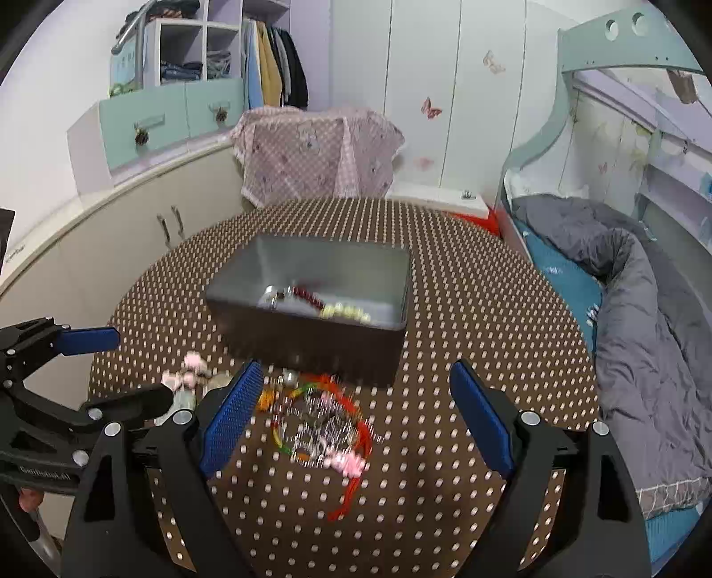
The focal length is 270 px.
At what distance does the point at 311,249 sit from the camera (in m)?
0.24

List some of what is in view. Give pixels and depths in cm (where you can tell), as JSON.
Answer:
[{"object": "loose jewelry", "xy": [325, 423], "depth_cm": 16.7}, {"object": "gray box", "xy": [312, 329], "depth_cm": 16.9}, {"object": "red cord", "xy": [351, 491]}]

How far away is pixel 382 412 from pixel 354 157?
0.92 metres

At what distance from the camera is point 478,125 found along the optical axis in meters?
1.26

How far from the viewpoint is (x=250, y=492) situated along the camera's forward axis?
0.13 meters

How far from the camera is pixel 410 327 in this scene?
0.25 m

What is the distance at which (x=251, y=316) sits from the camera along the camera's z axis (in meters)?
0.17

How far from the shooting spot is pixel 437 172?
1.52m

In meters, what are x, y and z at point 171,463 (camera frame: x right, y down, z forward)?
(-0.046, 0.043, 0.048)

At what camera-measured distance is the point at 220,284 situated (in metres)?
0.20

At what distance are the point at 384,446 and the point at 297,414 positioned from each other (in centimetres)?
6.4

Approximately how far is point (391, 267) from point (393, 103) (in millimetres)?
1534

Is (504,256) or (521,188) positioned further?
(521,188)

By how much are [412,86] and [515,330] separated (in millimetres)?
1564

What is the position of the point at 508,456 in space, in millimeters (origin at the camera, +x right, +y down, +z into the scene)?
(43, 46, 58)

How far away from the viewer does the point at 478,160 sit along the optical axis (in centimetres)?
139.5

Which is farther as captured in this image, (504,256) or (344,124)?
(344,124)

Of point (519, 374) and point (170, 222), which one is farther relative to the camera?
point (170, 222)
